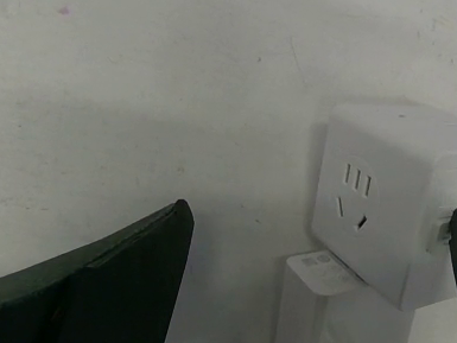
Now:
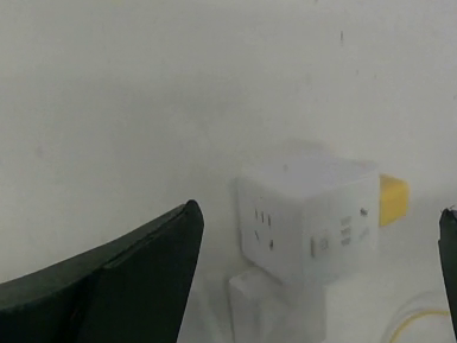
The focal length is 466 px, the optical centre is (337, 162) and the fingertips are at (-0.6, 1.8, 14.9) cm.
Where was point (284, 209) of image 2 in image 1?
[400, 168]
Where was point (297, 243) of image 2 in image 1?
[411, 222]
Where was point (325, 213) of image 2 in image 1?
out of view
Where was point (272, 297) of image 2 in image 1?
[344, 299]
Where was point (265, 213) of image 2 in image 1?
[363, 173]
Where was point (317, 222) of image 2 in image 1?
[448, 196]
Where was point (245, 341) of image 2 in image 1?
out of view
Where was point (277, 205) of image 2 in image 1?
[387, 164]
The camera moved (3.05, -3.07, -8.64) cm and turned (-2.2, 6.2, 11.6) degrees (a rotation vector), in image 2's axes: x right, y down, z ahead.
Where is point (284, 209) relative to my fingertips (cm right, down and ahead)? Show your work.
Same point in image 1: (400, 168)
Lens distortion: small
Without the rotation = (400, 168) rotated by (2.2, -6.2, -11.6) degrees = (348, 143)
Shift in y = 143 - 209 = -66 px
Pixels from centre = 143 - 162 = -19 px
Depth = (focal length × move down - pixels from centre × move ahead) / shift = (466 × (-3.07) - (-19) × (-8.64)) / (-66) = (-1430.62 - 164.16) / (-66) = -1594.78 / (-66) = 24.2 cm
Right of the camera = (x - centre x) × depth / focal length = (284 - 337) × 24.2 / 466 = -2.8 cm
Down from the camera = (y - centre y) × depth / focal length = (209 - 162) × 24.2 / 466 = 2.4 cm
Offset = (right, down, depth) - fingertips = (-2.8, 2.4, 24.2) - (-0.6, 1.8, 14.9) = (-2.2, 0.6, 9.3) cm
Between the fingers? no
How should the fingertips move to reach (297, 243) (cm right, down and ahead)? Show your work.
Same point in image 1: (411, 222)
Lens distortion: small
Without the rotation = (411, 222) rotated by (2.2, -6.2, -11.6) degrees = (369, 193)
Shift in x = 369 - 297 = 72 px
Pixels from centre = 369 - 337 = 32 px
Depth = (focal length × move right - pixels from centre × move ahead) / shift = (466 × 3.05 - 32 × (-8.64)) / 72 = (1421.3 - (-276.48)) / 72 = 1697.78 / 72 = 23.6 cm
Right of the camera = (x - centre x) × depth / focal length = (297 - 337) × 23.6 / 466 = -2.0 cm
Down from the camera = (y - centre y) × depth / focal length = (243 - 162) × 23.6 / 466 = 4.1 cm
Offset = (right, down, depth) - fingertips = (-2.0, 4.1, 23.6) - (-0.6, 1.8, 14.9) = (-1.4, 2.3, 8.7) cm
Between the fingers? no
